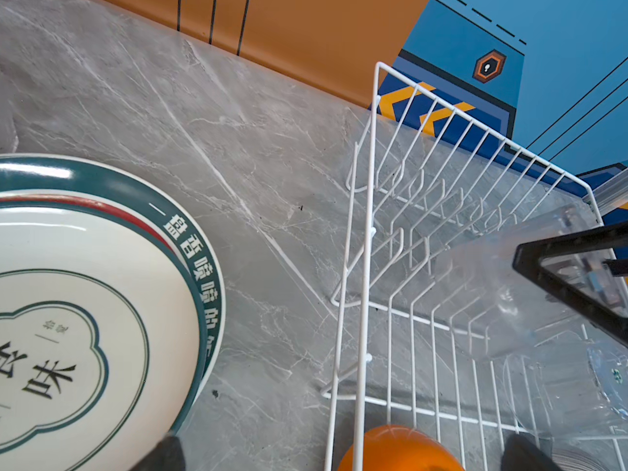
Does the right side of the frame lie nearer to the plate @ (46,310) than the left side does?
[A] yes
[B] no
[B]

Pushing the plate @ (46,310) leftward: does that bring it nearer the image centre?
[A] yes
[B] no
[B]

